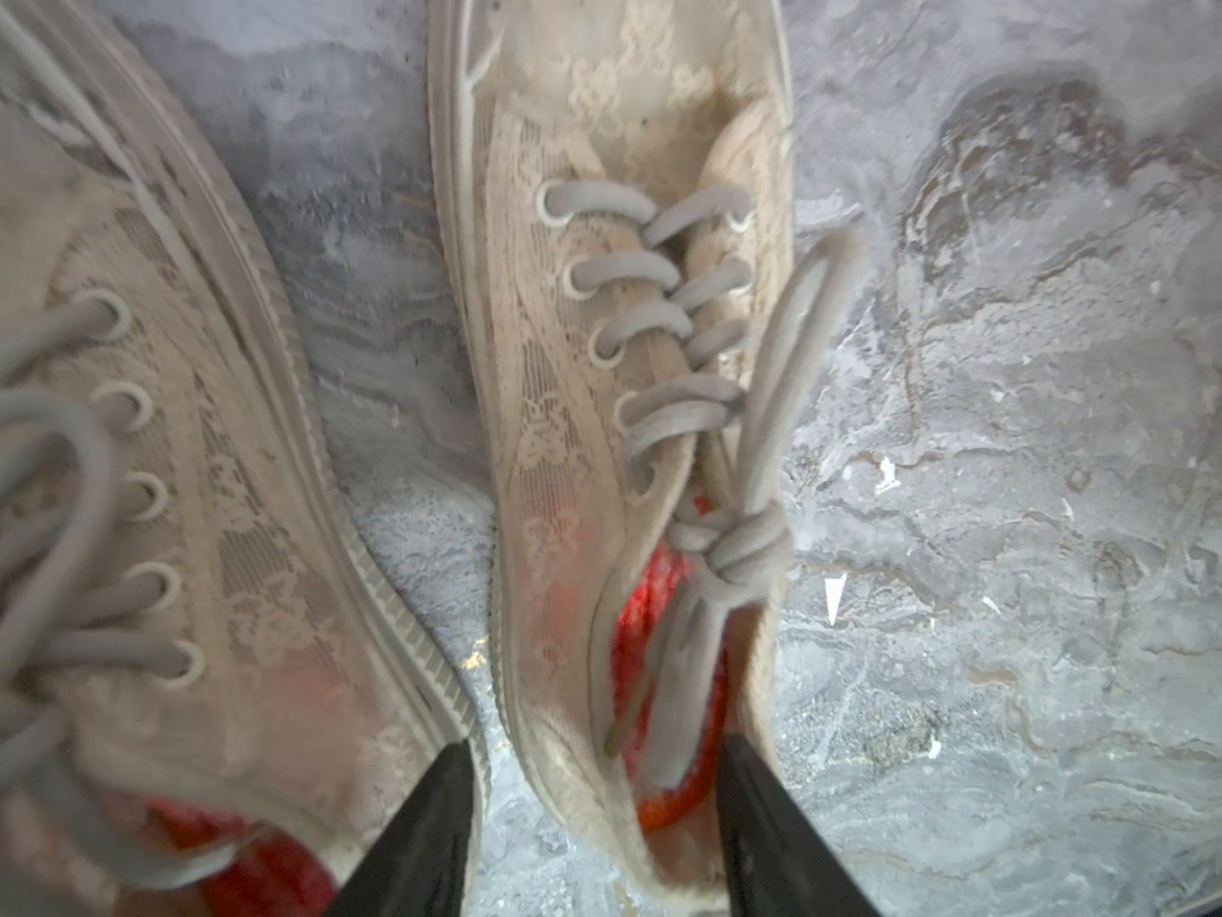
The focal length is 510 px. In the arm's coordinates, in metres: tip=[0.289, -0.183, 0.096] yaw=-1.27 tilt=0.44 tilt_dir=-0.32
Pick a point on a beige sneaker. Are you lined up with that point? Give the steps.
Beige sneaker: at (590, 318)
Going straight down, the gripper lands at: (586, 738)
Error right in the picture ~ 0.006 m
Error up in the picture ~ 0.079 m
Picture right, in the arm's axes = (cos(yaw), sin(yaw)) = (cos(-1.27), sin(-1.27)) = (0.296, -0.955)
Picture up, in the arm's axes = (-sin(yaw), cos(yaw)) = (0.955, 0.296)
Move = error right * picture right + error up * picture up = 0.006 * (0.296, -0.955) + 0.079 * (0.955, 0.296) = (0.077, 0.018) m
Goal = tip + move = (0.289, -0.183) + (0.077, 0.018) = (0.366, -0.165) m
Length of the move = sqrt(0.077**2 + 0.018**2) = 0.079 m
Lined up (within 0.02 m)? 0.079 >= 0.02, so no
